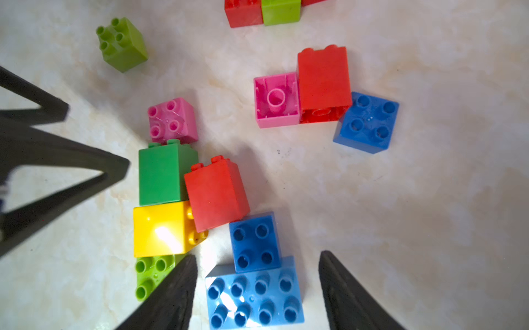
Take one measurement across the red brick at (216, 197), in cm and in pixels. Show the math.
Real span ≈ 3.9 cm
Edges: (207, 165), (224, 223)
Apparent span = √((224 - 207)² + (223 - 165)²) = 60 px
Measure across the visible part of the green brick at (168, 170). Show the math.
Real span ≈ 4.4 cm
Edges: (168, 140), (169, 202)
Apparent span = √((169 - 168)² + (202 - 140)²) = 62 px
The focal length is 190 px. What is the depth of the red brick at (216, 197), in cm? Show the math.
Distance from the camera = focal length · real span / apparent span = 190 · 3.9 / 60 = 12.3 cm
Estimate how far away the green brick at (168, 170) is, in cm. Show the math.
Distance from the camera = focal length · real span / apparent span = 190 · 4.4 / 62 = 13.5 cm
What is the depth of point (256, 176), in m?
0.154
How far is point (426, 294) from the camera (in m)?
0.126
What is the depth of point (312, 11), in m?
0.165
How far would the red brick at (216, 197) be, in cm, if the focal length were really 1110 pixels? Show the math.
Distance from the camera = focal length · real span / apparent span = 1110 · 3.9 / 60 = 72.2 cm
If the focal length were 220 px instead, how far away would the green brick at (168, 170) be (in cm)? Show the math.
Distance from the camera = focal length · real span / apparent span = 220 · 4.4 / 62 = 15.6 cm
